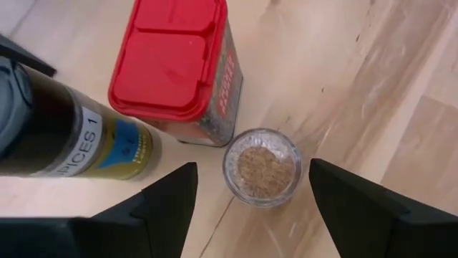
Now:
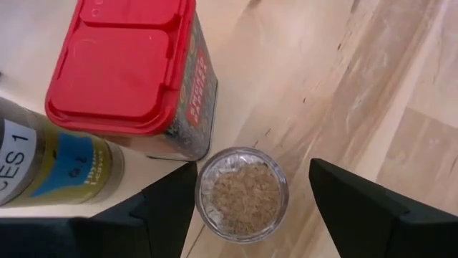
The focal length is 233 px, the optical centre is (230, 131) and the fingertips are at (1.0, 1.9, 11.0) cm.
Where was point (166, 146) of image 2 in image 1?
[199, 132]
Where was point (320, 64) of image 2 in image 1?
[338, 56]
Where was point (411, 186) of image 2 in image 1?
[423, 170]
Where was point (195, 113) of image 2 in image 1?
[223, 105]
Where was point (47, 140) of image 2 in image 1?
[108, 125]
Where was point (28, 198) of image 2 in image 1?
[96, 169]
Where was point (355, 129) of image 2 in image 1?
[371, 116]
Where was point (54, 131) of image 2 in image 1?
[113, 117]
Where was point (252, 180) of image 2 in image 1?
[271, 155]
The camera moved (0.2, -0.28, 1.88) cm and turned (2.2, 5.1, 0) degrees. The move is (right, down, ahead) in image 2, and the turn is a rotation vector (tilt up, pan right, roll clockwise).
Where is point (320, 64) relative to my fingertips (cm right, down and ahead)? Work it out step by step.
Same point in image 1: (338, 56)
Lens distortion: small
With the camera's turn undone = (338, 56) rotated by (-2.2, -5.1, 0) degrees = (313, 68)
Shift in x = 313 − 320 = -7 px, too small to triangulate
Depth by eye ≈ 16.2 cm
Right of the camera = (x − centre x) × depth ÷ focal length = (320 − 230) × 16.2 ÷ 233 = 6.3 cm
Down from the camera = (y − centre y) × depth ÷ focal length = (64 − 131) × 16.2 ÷ 233 = -4.7 cm
From the fingertips = (right, down, depth) − fingertips = (6.3, -4.7, 16.2) − (1.0, 1.9, 11.0) = (5.3, -6.6, 5.2) cm
Between the fingers? no
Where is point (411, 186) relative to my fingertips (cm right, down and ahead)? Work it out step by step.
Same point in image 1: (423, 170)
Lens distortion: small
With the camera's turn undone = (423, 170) rotated by (-2.2, -5.1, 0) degrees = (392, 176)
Shift in x = 392 − 411 = -19 px
Pixels from centre = 392 − 230 = 162 px
Depth = (focal length × move right − pixels from centre × move ahead) ÷ shift = (233 × 0.2 − 162 × 1.88) ÷ (-19) = (46.6 − 304.56) ÷ (-19) = -257.96 ÷ (-19) = 13.6 cm
Right of the camera ≈ 10.7 cm
Down from the camera ≈ 3.3 cm
From the fingertips = (right, down, depth) − fingertips = (10.7, 3.3, 13.6) − (1.0, 1.9, 11.0) = (9.7, 1.4, 2.6) cm
Between the fingers? no
